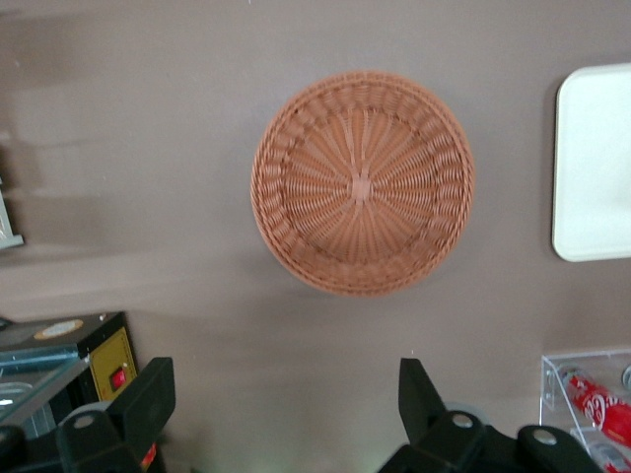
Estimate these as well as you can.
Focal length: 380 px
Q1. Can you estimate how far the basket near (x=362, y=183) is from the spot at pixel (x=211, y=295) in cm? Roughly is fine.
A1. The distance of the spot at pixel (x=211, y=295) from the basket near (x=362, y=183) is about 29 cm.

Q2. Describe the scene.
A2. A round woven basket sits on a grey surface, with a white rounded tray-like object at the right edge. A clear container holding red Coca-Cola bottles or cans is at the lower right, and a black and yellow object is at the lower left. Two black gripper fingers reach in from the bottom.

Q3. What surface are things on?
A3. A plain, smooth grey surface.

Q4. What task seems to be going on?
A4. The gripper seems to be positioned above a table, perhaps to pick up or place something at the round woven basket.

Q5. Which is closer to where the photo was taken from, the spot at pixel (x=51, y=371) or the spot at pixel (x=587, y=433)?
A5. Between the spot at pixel (x=587, y=433) and the spot at pixel (x=51, y=371), the nearer to the camera turns out to be the spot at pixel (x=51, y=371).

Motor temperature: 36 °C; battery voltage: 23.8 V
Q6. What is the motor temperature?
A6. The motor temperature is 36 °C.

